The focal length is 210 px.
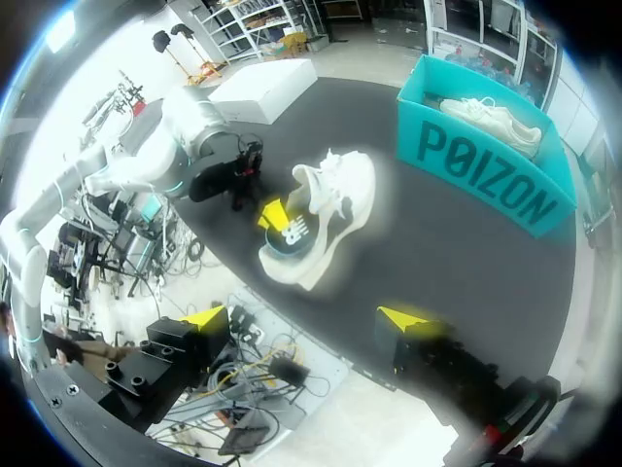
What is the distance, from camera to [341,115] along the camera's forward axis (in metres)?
0.49

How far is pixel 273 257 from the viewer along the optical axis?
0.30m

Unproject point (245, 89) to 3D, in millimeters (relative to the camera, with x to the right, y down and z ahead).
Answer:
(-197, -489, 537)

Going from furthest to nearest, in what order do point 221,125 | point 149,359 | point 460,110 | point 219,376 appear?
point 219,376 → point 460,110 → point 221,125 → point 149,359

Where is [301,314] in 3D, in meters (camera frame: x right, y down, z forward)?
(-0.005, 0.142, 0.351)

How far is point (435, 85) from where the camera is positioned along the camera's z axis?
359 millimetres

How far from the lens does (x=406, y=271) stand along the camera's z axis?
1.046ft

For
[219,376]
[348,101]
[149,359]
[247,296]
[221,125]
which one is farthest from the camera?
[247,296]

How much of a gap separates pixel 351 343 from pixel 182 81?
5250mm

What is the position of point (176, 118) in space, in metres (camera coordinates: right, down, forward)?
(-0.229, -0.210, 0.270)

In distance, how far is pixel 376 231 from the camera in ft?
1.18

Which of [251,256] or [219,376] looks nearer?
[251,256]

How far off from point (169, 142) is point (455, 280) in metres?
0.57

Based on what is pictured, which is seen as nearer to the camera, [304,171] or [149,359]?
[149,359]

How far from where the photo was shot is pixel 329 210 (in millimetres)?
311

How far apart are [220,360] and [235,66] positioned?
4943 mm

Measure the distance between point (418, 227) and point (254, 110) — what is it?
1.817 ft

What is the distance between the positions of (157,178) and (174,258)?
1.58 meters

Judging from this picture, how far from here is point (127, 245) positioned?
140.5 cm

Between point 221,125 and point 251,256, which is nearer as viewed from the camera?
point 221,125

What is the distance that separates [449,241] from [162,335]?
40.6cm

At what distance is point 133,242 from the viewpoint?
1.41 m

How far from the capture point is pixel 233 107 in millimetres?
568
